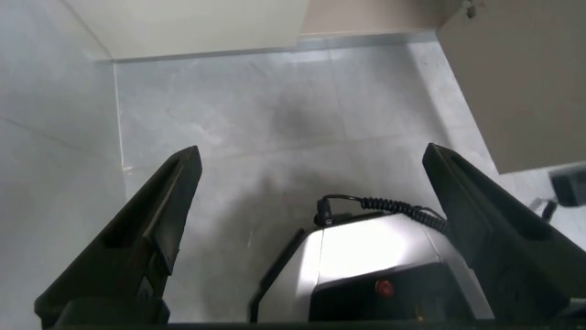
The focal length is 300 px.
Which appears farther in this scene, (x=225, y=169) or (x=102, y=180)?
(x=225, y=169)

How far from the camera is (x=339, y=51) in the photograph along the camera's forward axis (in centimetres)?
84.2

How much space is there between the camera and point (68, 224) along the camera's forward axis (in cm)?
45.4

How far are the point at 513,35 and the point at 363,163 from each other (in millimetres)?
421

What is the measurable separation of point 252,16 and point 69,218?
0.479m

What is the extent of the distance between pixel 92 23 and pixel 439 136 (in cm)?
86.1

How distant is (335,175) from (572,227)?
29.68 inches

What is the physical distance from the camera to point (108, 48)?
1.936 ft

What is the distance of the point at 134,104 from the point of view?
2.383 feet

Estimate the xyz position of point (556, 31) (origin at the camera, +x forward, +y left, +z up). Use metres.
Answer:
(0.541, -0.485, 0.252)

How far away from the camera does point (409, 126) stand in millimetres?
849

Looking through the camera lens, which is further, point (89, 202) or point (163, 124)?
point (163, 124)

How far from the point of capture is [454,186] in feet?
0.381

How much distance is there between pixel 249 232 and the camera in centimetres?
73.0

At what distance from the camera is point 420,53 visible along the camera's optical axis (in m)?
0.887

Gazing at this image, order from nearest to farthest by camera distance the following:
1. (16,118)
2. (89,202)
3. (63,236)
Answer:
(16,118)
(63,236)
(89,202)

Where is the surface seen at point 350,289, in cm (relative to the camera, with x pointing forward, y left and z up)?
(50.3, -9.9, -20.2)

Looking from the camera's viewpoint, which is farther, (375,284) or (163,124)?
(163,124)

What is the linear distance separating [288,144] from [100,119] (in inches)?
16.69

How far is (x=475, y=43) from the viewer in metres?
0.685

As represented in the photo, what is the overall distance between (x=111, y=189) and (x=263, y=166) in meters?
0.339

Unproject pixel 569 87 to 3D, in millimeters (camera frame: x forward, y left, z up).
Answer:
(541, -510, 150)

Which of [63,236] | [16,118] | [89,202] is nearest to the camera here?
[16,118]
